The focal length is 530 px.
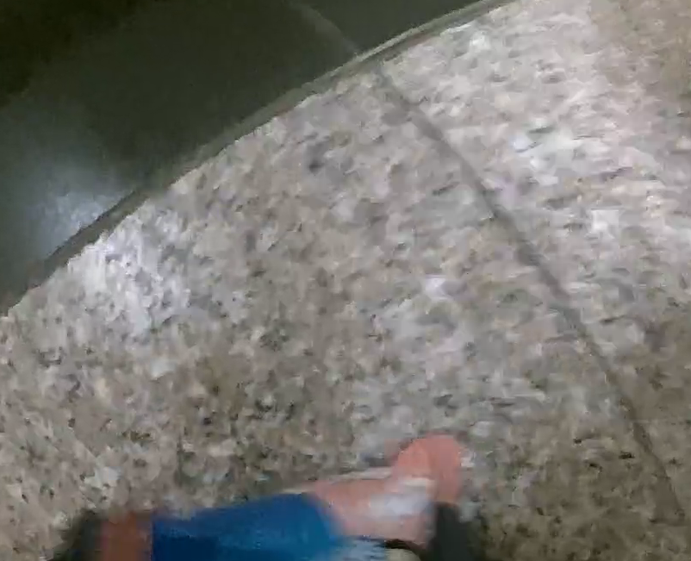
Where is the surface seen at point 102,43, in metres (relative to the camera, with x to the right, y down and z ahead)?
(-0.066, -0.073, 0.133)

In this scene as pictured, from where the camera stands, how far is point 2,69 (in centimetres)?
12.7

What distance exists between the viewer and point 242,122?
13.0 cm

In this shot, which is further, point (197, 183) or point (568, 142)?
point (568, 142)

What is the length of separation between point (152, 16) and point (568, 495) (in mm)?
175

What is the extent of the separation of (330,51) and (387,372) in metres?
0.088

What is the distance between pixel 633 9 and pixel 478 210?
0.432 feet

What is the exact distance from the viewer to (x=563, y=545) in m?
0.116

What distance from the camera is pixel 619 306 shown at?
0.134m

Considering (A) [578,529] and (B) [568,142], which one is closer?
(A) [578,529]

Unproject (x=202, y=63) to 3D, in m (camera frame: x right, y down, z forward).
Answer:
(-0.037, -0.061, 0.134)

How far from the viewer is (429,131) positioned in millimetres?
137

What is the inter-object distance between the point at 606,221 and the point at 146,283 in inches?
4.91

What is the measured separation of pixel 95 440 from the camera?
105 millimetres

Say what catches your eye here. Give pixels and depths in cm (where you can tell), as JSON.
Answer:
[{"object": "speckled floor", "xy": [345, 235], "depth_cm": 12.6}, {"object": "dark glossy border band", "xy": [2, 166]}]

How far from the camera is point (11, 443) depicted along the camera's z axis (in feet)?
0.333

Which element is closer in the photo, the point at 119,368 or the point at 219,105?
the point at 119,368

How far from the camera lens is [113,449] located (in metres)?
0.105
